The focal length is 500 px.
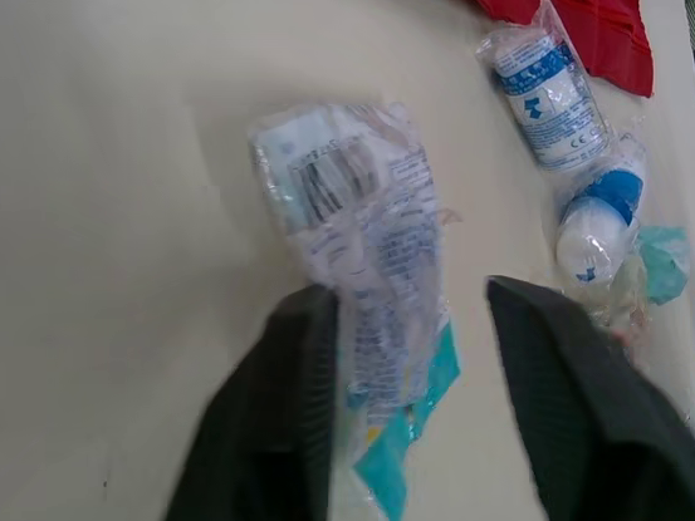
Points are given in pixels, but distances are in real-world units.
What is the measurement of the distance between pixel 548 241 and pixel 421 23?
115mm

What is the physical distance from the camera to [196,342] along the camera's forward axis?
0.09 metres

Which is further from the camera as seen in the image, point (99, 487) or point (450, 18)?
point (450, 18)

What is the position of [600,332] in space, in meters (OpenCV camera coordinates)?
(0.038, 0.011, 0.074)

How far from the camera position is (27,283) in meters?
0.07

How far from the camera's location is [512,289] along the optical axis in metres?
0.09

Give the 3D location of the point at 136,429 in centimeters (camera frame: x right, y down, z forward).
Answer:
(-3.5, 2.8, 8.4)

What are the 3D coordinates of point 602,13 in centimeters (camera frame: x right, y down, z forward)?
(16.1, -15.6, 30.0)

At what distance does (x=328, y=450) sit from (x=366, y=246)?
40 mm

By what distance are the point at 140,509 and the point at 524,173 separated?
0.19 metres

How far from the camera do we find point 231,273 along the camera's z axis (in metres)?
0.10

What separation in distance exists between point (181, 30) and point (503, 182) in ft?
0.46

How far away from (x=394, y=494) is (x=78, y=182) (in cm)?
9.3

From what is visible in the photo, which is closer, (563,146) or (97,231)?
(97,231)

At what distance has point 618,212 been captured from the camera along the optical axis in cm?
22.5

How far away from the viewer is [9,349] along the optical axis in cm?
7.2

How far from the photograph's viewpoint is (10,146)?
0.07 meters

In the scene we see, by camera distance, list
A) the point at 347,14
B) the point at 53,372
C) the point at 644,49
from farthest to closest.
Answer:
the point at 644,49, the point at 347,14, the point at 53,372

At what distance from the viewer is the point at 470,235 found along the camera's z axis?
0.17 metres

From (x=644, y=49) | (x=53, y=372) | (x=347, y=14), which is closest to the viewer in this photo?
(x=53, y=372)

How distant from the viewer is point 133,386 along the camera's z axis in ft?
0.28

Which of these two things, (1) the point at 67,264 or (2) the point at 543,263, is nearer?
(1) the point at 67,264
